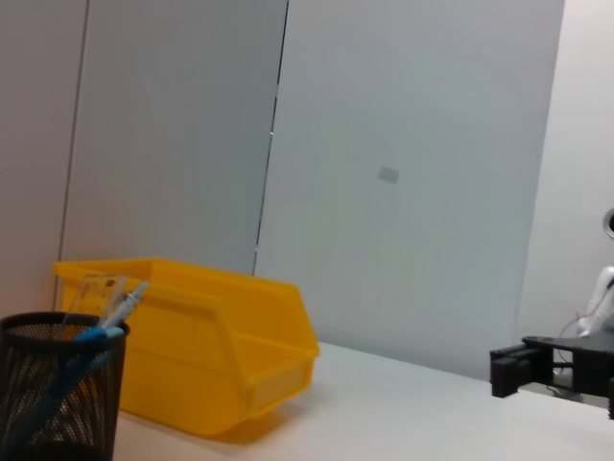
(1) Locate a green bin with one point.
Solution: I can't spot any green bin.
(2) Looking at this photo, what's the depth of the spot at pixel <39, 40> (inches)? Tell me briefly.
Solution: 20.3 inches, roughly.
(3) Can the camera see the yellow bin right now? Yes or no?
Solution: yes
(4) If you measured from the camera, would the spot at pixel <610, 237> or the spot at pixel <358, 315> be closer? Tell me briefly.
Solution: That would be the spot at pixel <358, 315>.
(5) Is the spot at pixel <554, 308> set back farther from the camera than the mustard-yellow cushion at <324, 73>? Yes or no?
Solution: The camera can't see the mustard-yellow cushion from here.
